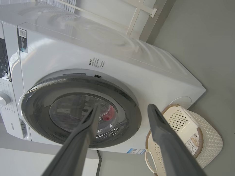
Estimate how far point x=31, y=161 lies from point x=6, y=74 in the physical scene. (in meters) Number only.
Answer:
1.836
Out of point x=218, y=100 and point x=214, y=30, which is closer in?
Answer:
point x=218, y=100
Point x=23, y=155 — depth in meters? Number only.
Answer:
1.598
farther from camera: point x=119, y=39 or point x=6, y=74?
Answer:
point x=119, y=39
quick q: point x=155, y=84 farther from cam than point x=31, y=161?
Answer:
no
